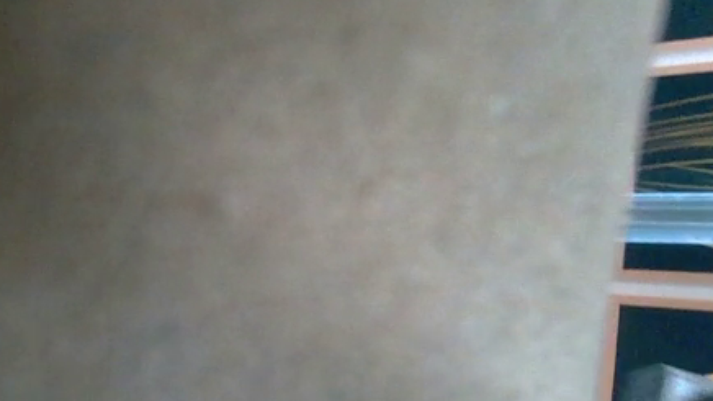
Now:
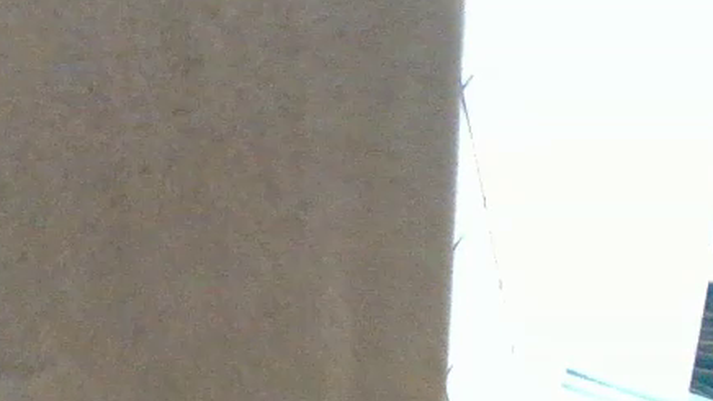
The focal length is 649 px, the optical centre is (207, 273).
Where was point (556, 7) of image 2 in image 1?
out of view
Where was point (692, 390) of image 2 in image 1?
[636, 188]
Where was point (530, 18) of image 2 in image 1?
out of view
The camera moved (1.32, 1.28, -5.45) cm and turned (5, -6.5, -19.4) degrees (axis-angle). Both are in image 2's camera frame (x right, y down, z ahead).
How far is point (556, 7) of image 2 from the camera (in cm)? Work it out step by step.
Match in image 1: out of view, so can't triangulate
Depth ≈ 45.1 cm
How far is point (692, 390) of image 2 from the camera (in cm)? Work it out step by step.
Match in image 1: (636, 188)
Lens distortion: small
With the camera's turn undone = (636, 188) rotated by (-5, 6.5, 19.4) degrees = (745, 413)
Shift in x = 745 - 692 = 53 px
Pixels from centre = 745 - 207 = 538 px
Depth = (focal length × move right - pixels from centre × move ahead) / shift = (649 × 1.32 - 538 × (-5.45)) / 53 = (856.68 - (-2932.1)) / 53 = 3788.78 / 53 = 71.5 cm
